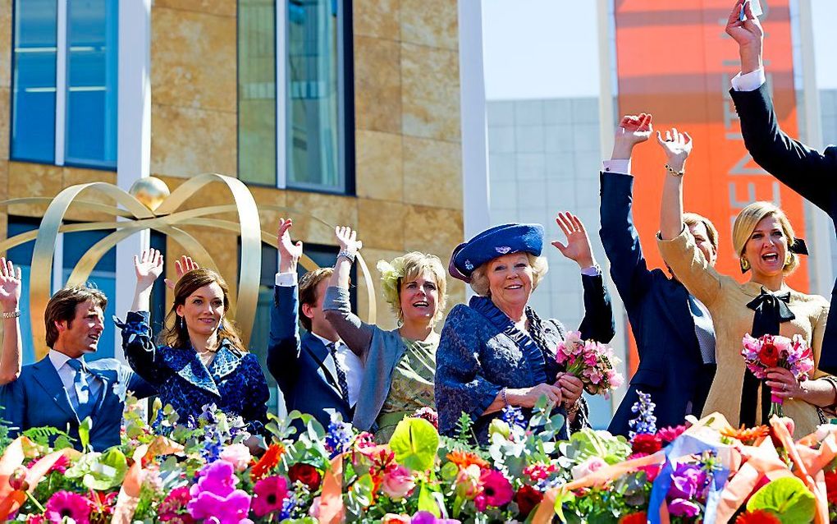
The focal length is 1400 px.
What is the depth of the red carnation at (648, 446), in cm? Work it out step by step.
Edge pixels: (631, 444), (662, 444)
Actual size ≈ 6.8 cm
Size in the image = 662 - 631 = 31 px
Distance from the camera = focal length × actual size / size in the image = 1400 × 6.8 / 31 = 307.1 cm
